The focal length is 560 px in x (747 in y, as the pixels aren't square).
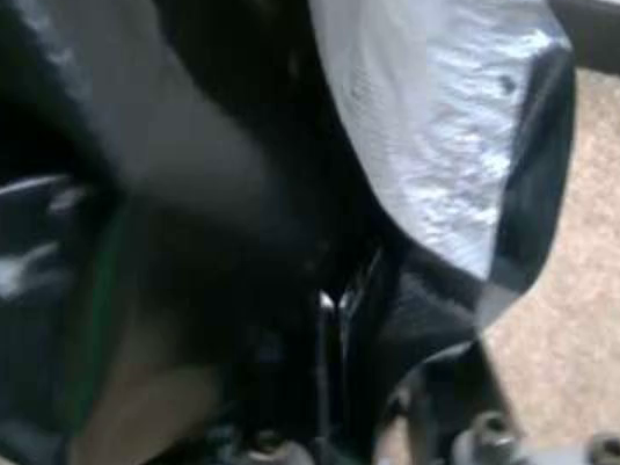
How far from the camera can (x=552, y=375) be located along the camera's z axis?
1.317ft

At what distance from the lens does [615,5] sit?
0.55 m

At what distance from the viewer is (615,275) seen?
44.2 cm

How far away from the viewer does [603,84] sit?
1.762 ft

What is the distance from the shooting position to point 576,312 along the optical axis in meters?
0.42

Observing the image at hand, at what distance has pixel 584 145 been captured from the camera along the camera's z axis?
1.630 feet

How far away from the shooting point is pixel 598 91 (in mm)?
532
